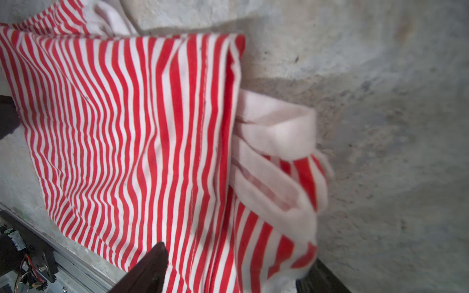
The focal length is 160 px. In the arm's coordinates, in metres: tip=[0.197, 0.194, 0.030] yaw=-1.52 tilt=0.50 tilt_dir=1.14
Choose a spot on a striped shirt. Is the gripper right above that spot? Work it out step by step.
Striped shirt: pixel (126, 126)
Where the gripper would land: (233, 236)
Offset right in the picture ~ -0.086 m
Offset up in the picture ~ 0.063 m
Picture right, in the arm's axes = (cos(yaw), sin(yaw)) = (cos(-1.52), sin(-1.52)) = (0.051, -0.999)
Picture up, in the arm's axes = (-sin(yaw), cos(yaw)) = (0.999, 0.051)
Move = offset right * picture right + offset up * picture up = -0.086 * (0.051, -0.999) + 0.063 * (0.999, 0.051) = (0.059, 0.089) m
Goal = tip + move = (0.197, 0.194) + (0.059, 0.089) = (0.256, 0.283) m
Length of the move = sqrt(0.059**2 + 0.089**2) = 0.107 m
Lined up (within 0.02 m)? 0.107 >= 0.02, so no
